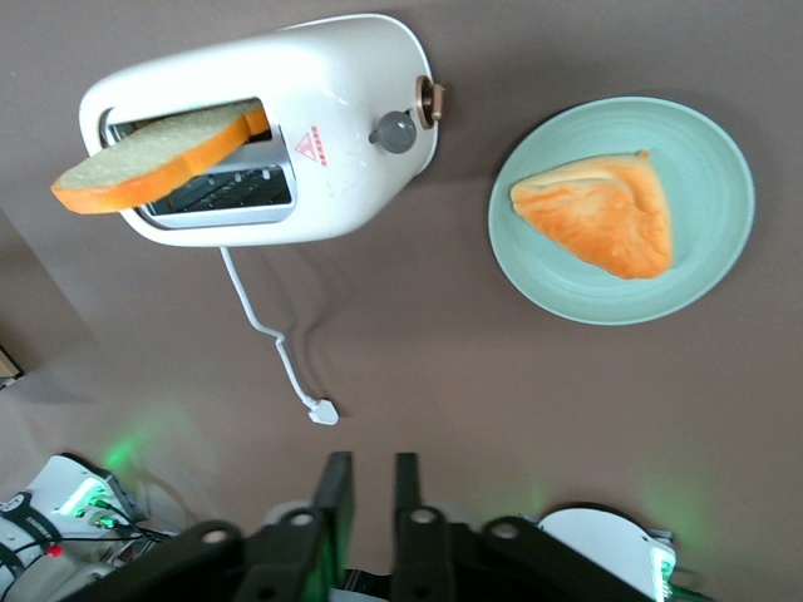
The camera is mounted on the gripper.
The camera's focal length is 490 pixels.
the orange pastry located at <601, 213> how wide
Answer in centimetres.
10.3 centimetres
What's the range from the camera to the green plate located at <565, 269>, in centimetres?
44.5 centimetres
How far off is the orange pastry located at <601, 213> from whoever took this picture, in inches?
14.6 inches
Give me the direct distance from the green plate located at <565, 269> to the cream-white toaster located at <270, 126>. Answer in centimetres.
28.5 centimetres
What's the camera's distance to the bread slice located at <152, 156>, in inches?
11.0 inches
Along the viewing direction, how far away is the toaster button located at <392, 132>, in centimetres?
28.1 centimetres
